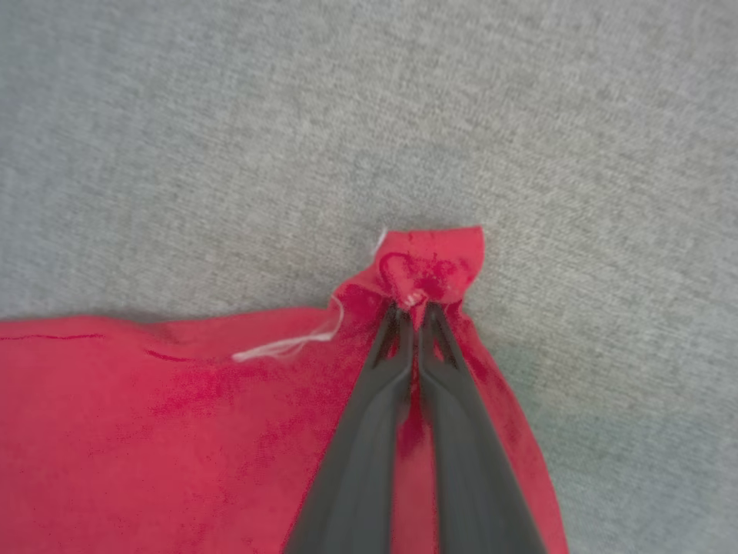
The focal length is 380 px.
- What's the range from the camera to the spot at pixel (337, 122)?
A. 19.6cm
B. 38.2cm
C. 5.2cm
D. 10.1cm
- D.
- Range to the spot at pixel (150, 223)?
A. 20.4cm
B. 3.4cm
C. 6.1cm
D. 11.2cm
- D.
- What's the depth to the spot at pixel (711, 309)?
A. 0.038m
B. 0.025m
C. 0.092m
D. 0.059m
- C.
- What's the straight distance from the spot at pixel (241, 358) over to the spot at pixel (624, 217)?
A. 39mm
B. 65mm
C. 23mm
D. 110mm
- D.
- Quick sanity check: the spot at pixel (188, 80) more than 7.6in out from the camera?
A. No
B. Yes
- A.
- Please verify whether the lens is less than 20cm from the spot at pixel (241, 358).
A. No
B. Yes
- B.
